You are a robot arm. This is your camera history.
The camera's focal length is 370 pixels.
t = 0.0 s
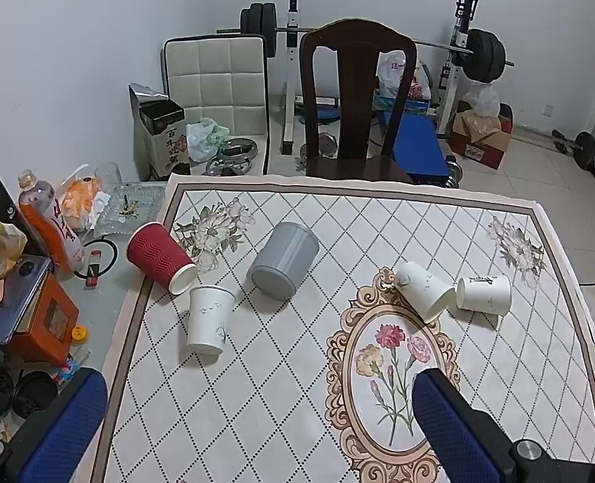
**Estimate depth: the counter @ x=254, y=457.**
~43.4 centimetres

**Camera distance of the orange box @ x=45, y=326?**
~45.5 centimetres

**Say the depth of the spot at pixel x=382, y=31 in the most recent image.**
~112.7 centimetres

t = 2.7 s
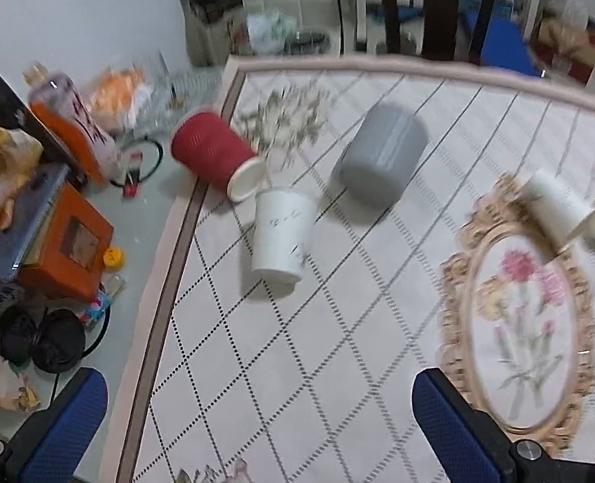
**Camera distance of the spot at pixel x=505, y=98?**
~51.8 centimetres

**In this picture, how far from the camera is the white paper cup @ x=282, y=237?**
~37.5 centimetres

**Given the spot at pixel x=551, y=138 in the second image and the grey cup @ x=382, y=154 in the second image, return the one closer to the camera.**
the grey cup @ x=382, y=154 in the second image

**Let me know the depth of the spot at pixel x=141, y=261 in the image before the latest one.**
~57.5 centimetres

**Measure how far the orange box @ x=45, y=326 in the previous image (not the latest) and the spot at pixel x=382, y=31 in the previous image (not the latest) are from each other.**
~128.6 centimetres

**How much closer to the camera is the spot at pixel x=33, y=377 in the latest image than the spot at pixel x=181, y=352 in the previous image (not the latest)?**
14.6 centimetres

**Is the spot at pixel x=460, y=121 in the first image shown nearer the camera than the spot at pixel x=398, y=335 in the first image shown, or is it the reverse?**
the spot at pixel x=398, y=335 in the first image shown

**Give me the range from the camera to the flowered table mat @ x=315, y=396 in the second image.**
~35.0 centimetres

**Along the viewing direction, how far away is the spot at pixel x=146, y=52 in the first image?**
~113.1 centimetres

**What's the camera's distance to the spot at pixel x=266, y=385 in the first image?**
~50.7 centimetres

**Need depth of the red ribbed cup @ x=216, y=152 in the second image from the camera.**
~42.9 centimetres

